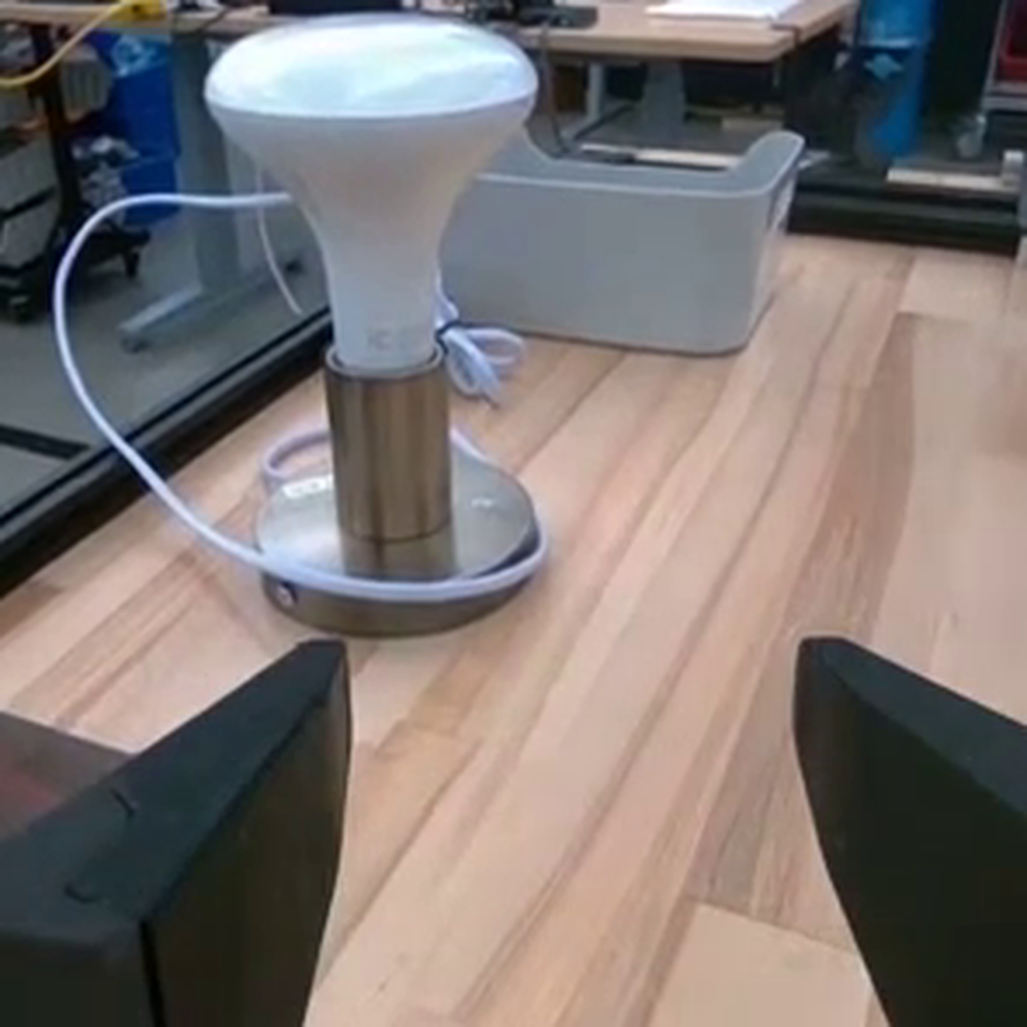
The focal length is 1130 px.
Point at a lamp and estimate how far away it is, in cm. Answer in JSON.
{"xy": [369, 105], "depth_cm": 29.1}
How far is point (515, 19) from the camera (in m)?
2.09
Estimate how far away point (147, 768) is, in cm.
7.7
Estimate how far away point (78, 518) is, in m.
0.42
